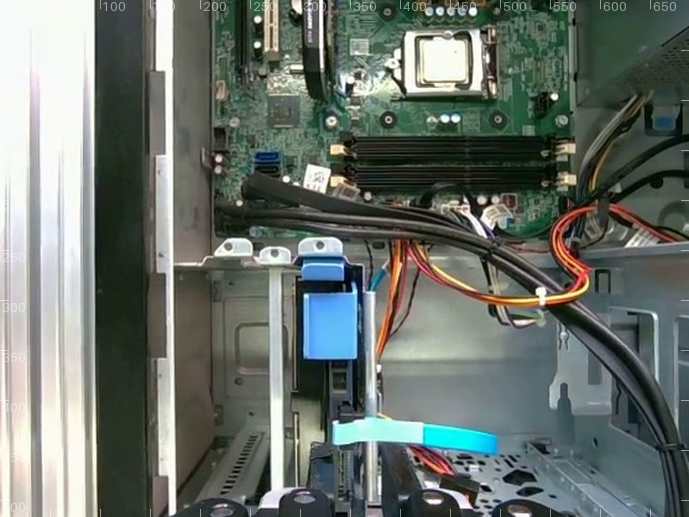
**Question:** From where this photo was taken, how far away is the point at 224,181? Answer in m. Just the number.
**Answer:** 0.332

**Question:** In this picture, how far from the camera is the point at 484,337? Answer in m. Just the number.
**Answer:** 0.351

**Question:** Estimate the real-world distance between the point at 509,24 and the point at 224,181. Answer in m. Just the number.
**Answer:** 0.223

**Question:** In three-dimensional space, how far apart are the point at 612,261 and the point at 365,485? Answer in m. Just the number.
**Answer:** 0.198

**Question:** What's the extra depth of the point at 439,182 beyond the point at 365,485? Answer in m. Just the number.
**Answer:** 0.129

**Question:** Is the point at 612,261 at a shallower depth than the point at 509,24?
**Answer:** yep

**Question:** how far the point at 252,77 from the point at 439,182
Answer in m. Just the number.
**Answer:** 0.146

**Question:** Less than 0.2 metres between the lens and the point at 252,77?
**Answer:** nope

